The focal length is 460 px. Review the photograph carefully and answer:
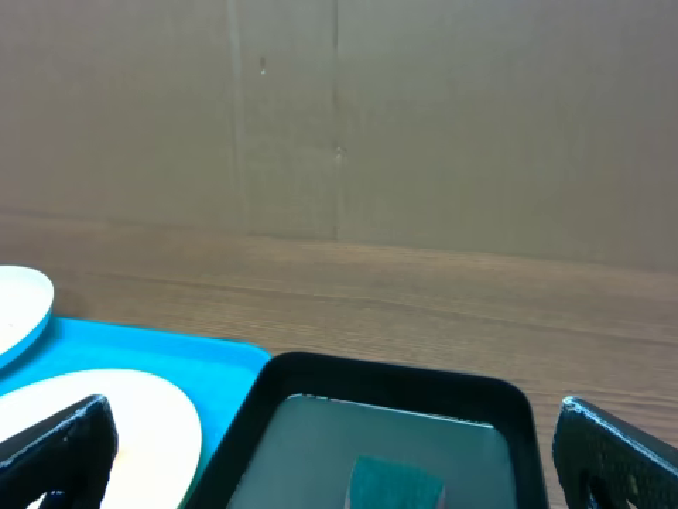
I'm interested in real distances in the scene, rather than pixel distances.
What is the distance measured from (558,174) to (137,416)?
51.6cm

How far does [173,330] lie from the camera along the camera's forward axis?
0.46 metres

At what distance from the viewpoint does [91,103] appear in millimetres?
669

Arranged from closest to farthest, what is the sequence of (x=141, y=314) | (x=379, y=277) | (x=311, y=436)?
(x=311, y=436)
(x=141, y=314)
(x=379, y=277)

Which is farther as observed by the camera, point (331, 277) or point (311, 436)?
point (331, 277)

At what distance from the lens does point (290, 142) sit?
61.9cm

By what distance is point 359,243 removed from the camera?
0.65 metres

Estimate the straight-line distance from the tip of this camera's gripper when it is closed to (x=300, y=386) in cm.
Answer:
27.4

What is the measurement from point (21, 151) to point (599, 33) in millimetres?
837

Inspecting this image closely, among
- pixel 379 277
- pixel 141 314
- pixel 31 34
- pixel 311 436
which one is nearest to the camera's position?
pixel 311 436

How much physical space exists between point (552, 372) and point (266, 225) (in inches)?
17.01

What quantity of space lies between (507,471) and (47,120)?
0.77m

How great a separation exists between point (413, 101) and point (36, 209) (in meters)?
0.66

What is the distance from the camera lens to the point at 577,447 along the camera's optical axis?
8.7 centimetres

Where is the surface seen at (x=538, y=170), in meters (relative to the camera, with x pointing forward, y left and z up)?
(0.558, -0.242, 0.102)

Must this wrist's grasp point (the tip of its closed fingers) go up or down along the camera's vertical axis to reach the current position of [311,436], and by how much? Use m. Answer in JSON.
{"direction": "down", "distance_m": 0.094}

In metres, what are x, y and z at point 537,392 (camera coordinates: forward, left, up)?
(0.370, -0.160, -0.111)

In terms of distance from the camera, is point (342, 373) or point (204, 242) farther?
point (204, 242)

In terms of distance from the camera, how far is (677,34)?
1.554 ft

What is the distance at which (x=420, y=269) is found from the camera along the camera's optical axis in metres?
0.57

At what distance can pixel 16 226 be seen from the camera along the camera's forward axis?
0.72 metres

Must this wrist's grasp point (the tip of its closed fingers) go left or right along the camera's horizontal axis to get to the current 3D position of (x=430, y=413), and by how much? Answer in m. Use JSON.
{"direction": "right", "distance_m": 0.069}

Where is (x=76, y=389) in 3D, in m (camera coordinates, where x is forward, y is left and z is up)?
(0.349, 0.202, -0.104)

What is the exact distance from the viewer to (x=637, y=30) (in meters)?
0.48

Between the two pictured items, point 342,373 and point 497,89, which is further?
point 497,89

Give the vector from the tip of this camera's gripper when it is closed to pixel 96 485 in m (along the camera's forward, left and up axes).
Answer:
(-0.007, 0.046, -0.011)

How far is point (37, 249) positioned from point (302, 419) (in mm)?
516
